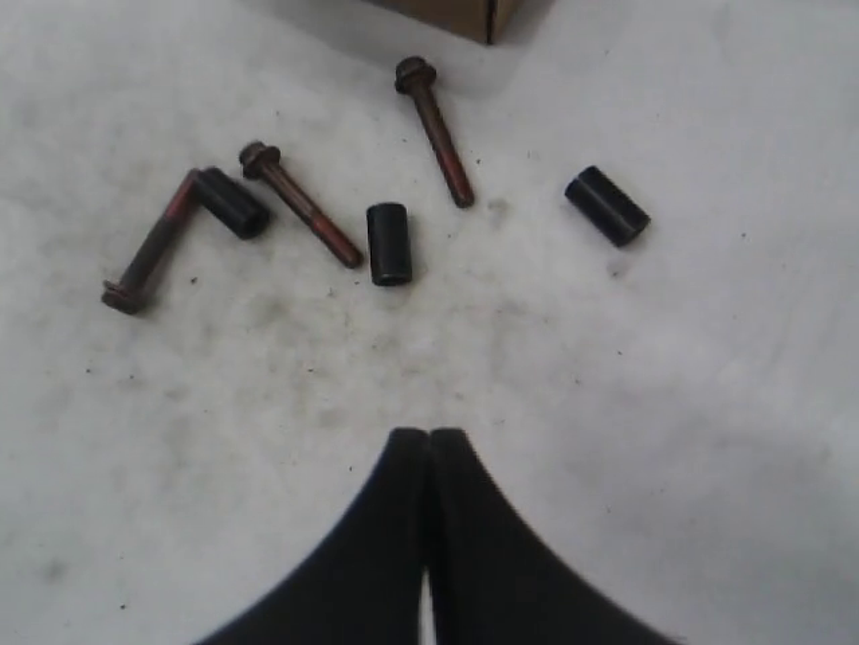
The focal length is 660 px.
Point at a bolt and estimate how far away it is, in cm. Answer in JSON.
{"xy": [416, 74], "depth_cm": 30.2}
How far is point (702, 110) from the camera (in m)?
0.292
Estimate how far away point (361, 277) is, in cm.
29.4
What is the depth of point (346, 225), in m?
0.301
